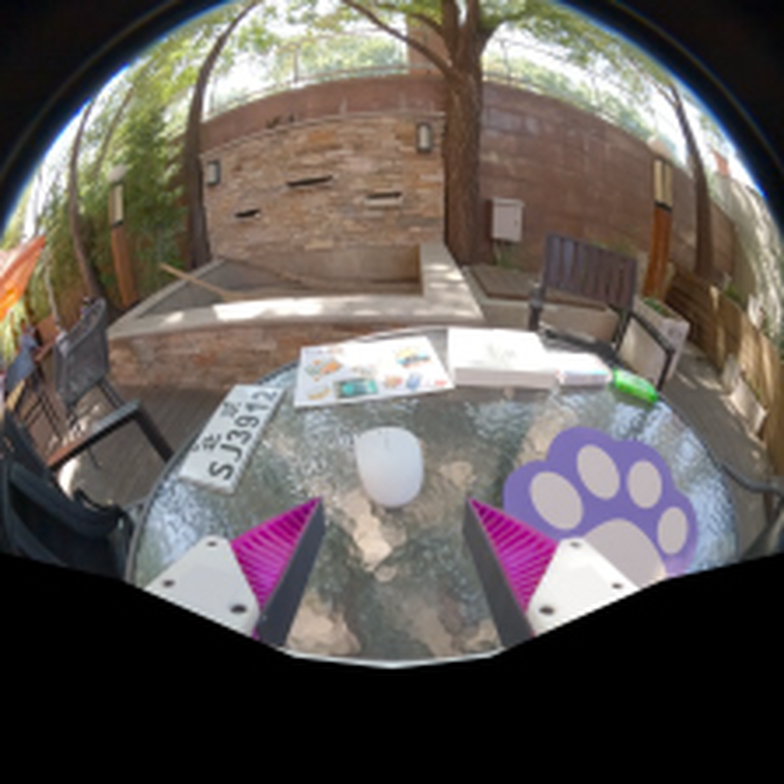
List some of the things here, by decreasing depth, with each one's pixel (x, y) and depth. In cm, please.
gray utility box: [505, 215], 254.4 cm
wall lantern: [425, 138], 201.8 cm
black patio chair: [593, 271], 105.4 cm
colorful sticker sheet: [334, 372], 43.7 cm
white box: [495, 358], 40.9 cm
white box: [572, 369], 40.6 cm
green object: [628, 383], 38.0 cm
white computer mouse: [390, 467], 25.7 cm
purple paw mouse pad: [621, 498], 24.0 cm

